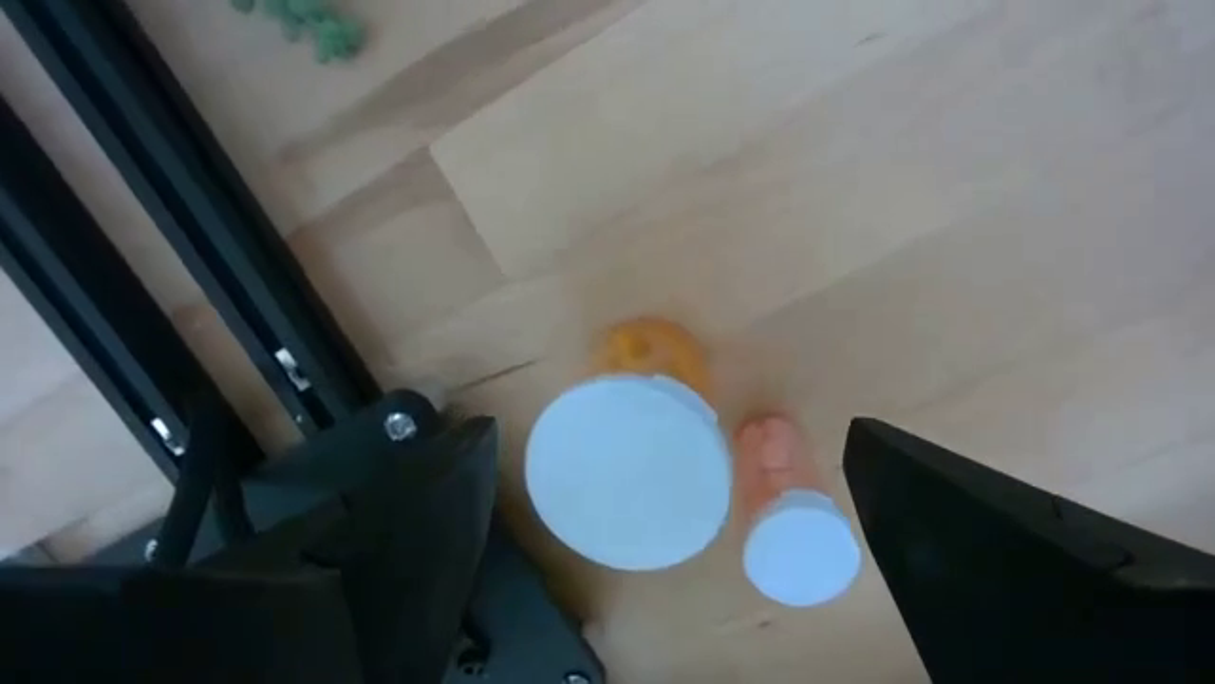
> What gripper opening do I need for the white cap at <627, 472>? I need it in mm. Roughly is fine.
Something like 45 millimetres.
